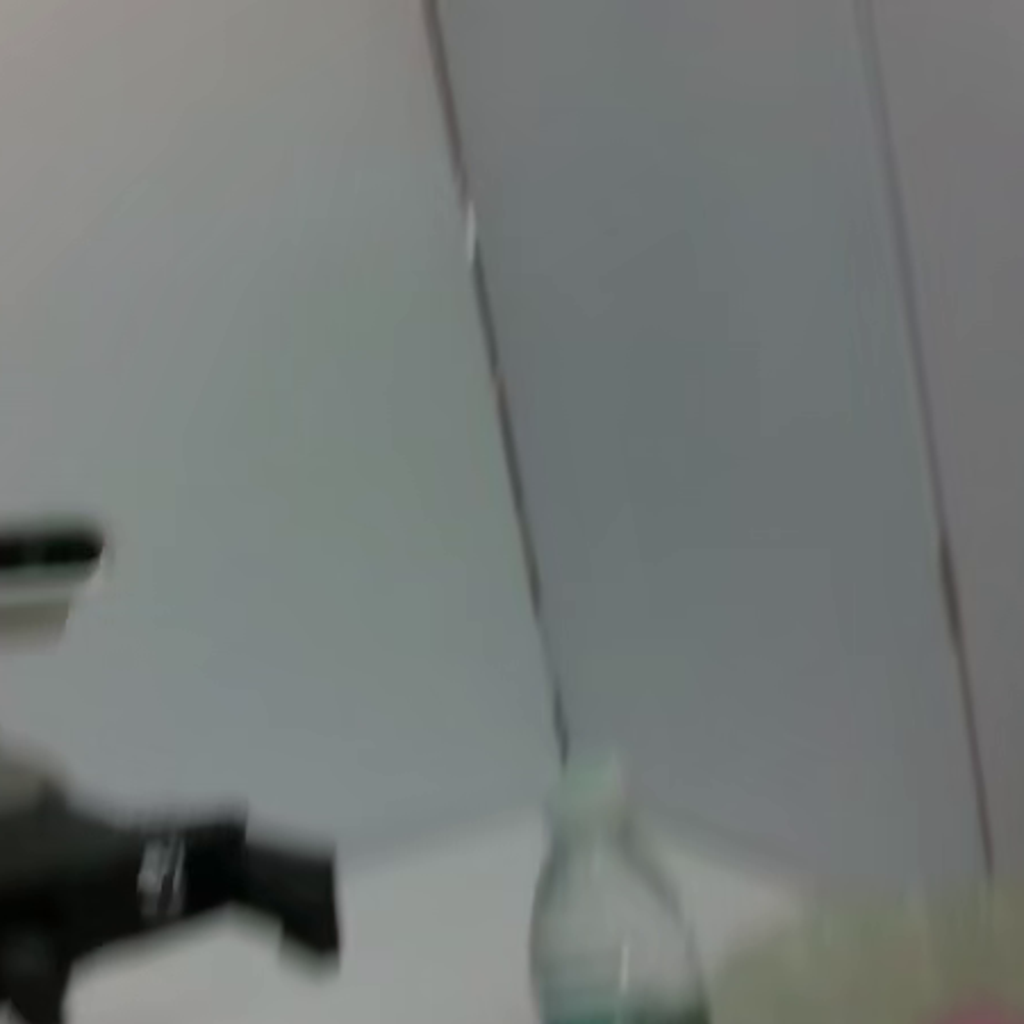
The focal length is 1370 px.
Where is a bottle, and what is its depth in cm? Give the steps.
Location: (613, 961)
Edge pixels: (531, 951), (681, 921)
Span in pixels = √((681 - 531)² + (951 - 921)²) = 153 px
Actual span ≈ 5.3 cm
Depth = focal length · actual span / span in pixels = 1370 · 5.3 / 153 = 47.5 cm
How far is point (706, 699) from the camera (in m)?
0.832
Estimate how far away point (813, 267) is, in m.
0.675
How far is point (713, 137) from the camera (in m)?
0.723
